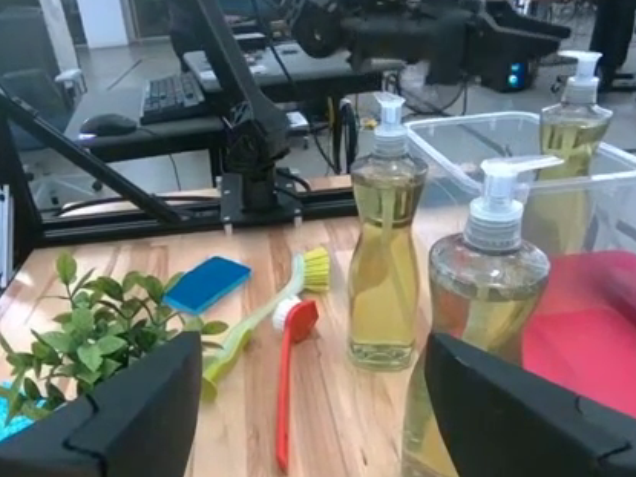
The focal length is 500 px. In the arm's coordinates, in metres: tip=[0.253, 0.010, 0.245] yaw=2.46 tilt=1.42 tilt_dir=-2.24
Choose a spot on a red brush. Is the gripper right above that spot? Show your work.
Red brush: pixel (295, 313)
Where the gripper would land: below the image
Error right in the image ≈ 0.003 m
Error up in the image ≈ 0.350 m
Image right, in the arm's axes = (cos(yaw), sin(yaw)) = (cos(2.46), sin(2.46)) = (-0.777, 0.630)
Image up, in the arm's axes = (-sin(yaw), cos(yaw)) = (-0.630, -0.777)
Move = error right · image right + error up · image up = 0.003 · (-0.777, 0.630) + 0.350 · (-0.630, -0.777) = (-0.223, -0.270) m
Goal = tip + move = (0.253, 0.010) + (-0.223, -0.270) = (0.030, -0.260) m
Distance to move = √((-0.223)² + (-0.270)²) = 0.350 m
Lined up (within 0.02 m)? 0.350 ≥ 0.02, so no
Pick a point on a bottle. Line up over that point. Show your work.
Bottle: pixel (386, 172)
Where the gripper would land: below the image
Error right in the image ≈ 0.079 m
Error up in the image ≈ 0.285 m
Image right, in the arm's axes = (cos(yaw), sin(yaw)) = (cos(2.46), sin(2.46)) = (-0.777, 0.630)
Image up, in the arm's axes = (-sin(yaw), cos(yaw)) = (-0.630, -0.777)
Move = error right · image right + error up · image up = 0.079 · (-0.777, 0.630) + 0.285 · (-0.630, -0.777) = (-0.241, -0.172) m
Goal = tip + move = (0.253, 0.010) + (-0.241, -0.172) = (0.012, -0.162) m
Distance to move = √((-0.241)² + (-0.172)²) = 0.296 m
Lined up before moving (within 0.02 m)? 0.296 ≥ 0.02, so no
